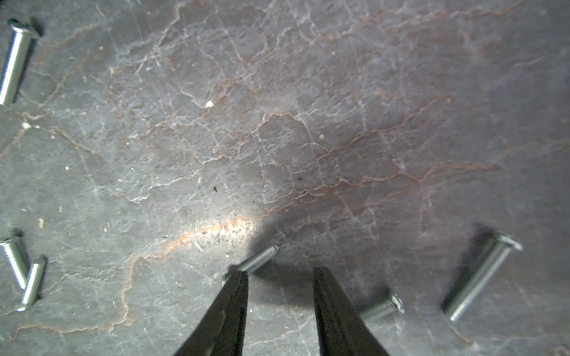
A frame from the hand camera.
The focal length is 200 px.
Pixel [373, 12] is at a depth of 0.079 m.
The depth of pixel [174, 310] is 0.118 m.
Between pixel [356, 75] and pixel [136, 160], the one that lies farther from the camera is pixel [136, 160].
From the look of it, pixel [193, 88] is 0.094 m from the camera.
In camera coordinates, pixel [144, 34] has a depth of 0.093 m.
Pixel [174, 310] lies at a distance from pixel [373, 12] of about 0.173 m.
The camera is separated from pixel [506, 257] by 0.087 m.
